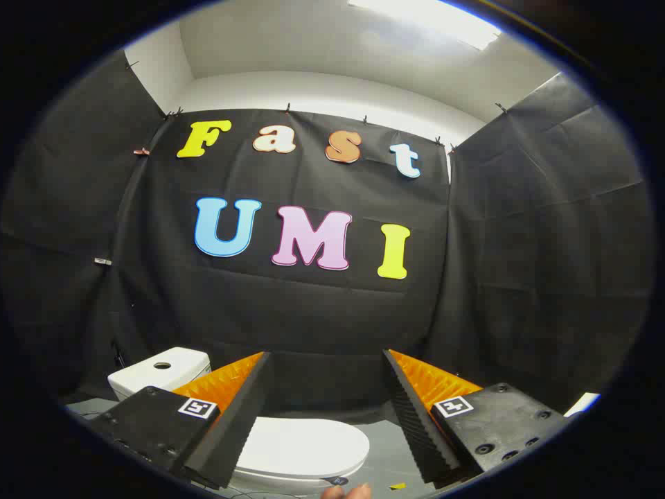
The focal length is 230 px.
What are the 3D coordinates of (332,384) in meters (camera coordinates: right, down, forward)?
(0.003, 0.752, 0.918)

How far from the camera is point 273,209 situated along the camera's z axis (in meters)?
1.02

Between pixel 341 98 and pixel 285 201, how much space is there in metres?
1.14

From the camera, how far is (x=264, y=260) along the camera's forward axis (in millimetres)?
962

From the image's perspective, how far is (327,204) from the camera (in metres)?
1.09

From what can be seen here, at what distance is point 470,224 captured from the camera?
1.03m

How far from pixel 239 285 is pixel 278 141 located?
90.6 centimetres

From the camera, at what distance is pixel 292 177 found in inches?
42.65

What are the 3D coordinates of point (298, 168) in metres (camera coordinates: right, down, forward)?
(-0.173, -0.487, 1.103)

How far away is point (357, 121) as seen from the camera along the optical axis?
1.26 meters

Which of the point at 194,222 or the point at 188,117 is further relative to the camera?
the point at 188,117

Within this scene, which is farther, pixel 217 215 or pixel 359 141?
pixel 359 141

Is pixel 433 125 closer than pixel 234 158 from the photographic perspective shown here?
No

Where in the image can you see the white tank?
(162, 371)

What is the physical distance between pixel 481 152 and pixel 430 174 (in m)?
0.38

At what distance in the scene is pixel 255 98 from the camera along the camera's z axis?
122.1cm

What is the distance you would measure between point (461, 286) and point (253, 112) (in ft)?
5.53

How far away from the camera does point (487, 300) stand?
807mm
